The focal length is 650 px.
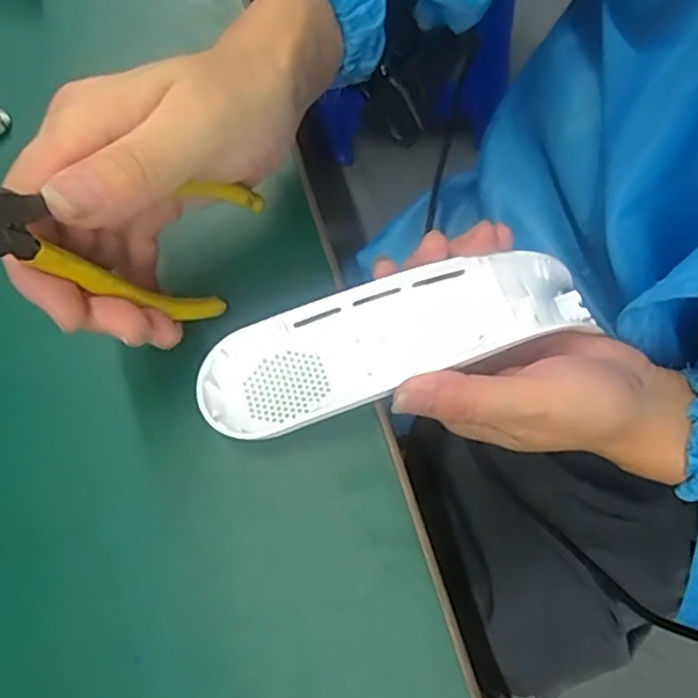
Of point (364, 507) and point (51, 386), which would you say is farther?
point (51, 386)

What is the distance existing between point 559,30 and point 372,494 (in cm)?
32.8

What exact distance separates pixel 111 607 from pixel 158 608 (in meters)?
0.02

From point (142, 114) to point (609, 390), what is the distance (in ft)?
0.67

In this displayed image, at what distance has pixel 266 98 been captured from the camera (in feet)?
0.78

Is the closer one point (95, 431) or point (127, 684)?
point (127, 684)

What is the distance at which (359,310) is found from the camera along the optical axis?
29.7 cm

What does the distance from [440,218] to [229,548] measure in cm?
34.2

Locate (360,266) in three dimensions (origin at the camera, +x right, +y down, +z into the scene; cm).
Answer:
(1.1, -6.9, 55.2)

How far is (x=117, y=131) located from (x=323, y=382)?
130 mm

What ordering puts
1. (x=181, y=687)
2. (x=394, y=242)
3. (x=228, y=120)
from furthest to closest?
(x=394, y=242) → (x=181, y=687) → (x=228, y=120)

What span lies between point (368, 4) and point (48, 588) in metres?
0.28

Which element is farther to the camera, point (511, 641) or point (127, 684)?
point (511, 641)

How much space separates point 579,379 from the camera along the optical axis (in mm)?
263

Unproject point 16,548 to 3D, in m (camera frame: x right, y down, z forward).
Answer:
(-0.143, 0.086, 0.287)

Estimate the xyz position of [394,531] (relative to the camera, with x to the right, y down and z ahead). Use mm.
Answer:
(19, 77, 271)

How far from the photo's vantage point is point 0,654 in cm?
26.8

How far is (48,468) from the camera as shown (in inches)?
11.79

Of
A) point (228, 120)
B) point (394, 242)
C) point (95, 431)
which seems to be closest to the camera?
point (228, 120)

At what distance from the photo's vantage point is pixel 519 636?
426mm

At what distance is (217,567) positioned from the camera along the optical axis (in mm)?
273

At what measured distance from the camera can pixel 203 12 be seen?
403 mm

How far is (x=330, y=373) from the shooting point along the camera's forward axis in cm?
29.3
